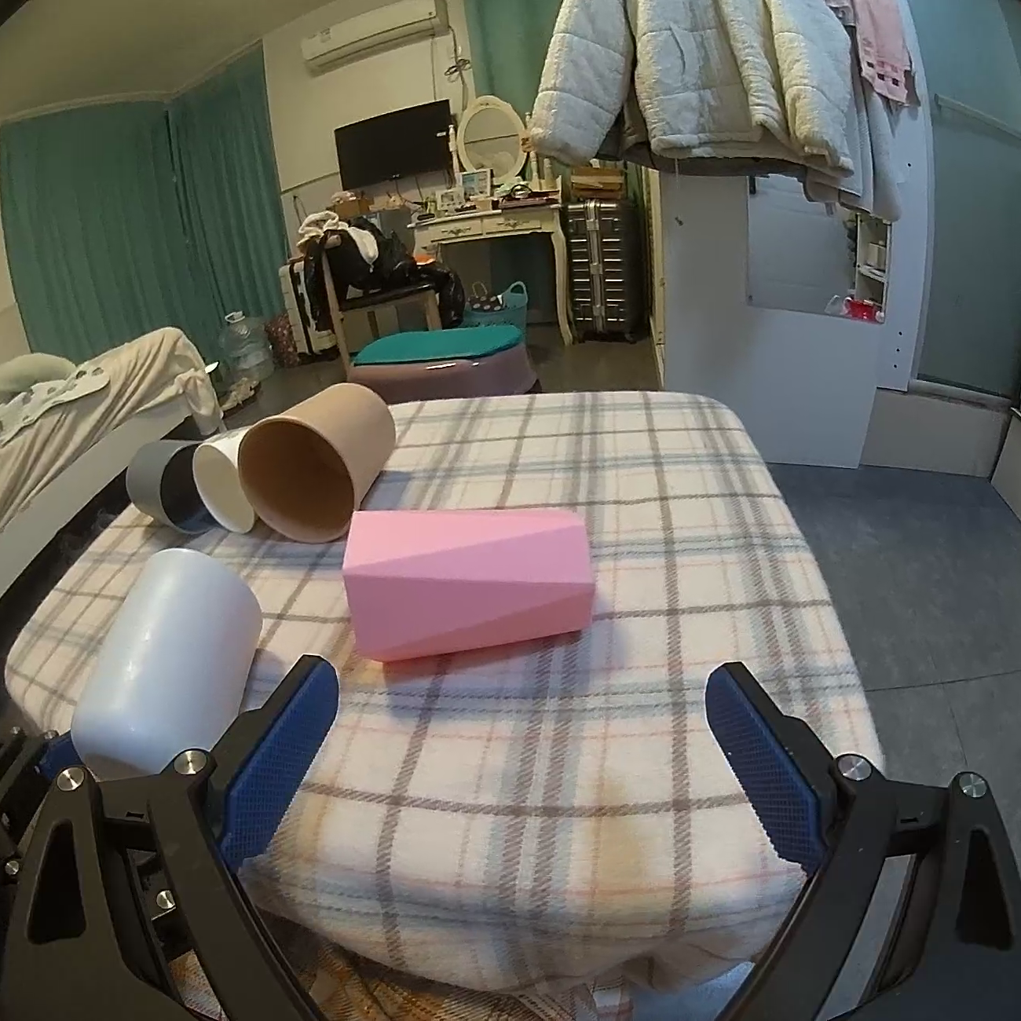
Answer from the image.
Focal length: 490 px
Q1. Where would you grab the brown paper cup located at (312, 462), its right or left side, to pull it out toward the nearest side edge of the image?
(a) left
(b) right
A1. (a)

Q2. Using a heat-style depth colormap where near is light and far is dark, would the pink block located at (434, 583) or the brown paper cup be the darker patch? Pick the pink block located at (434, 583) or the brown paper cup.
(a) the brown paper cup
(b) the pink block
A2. (a)

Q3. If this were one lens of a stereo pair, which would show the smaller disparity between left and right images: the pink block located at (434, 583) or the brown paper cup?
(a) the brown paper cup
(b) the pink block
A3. (a)

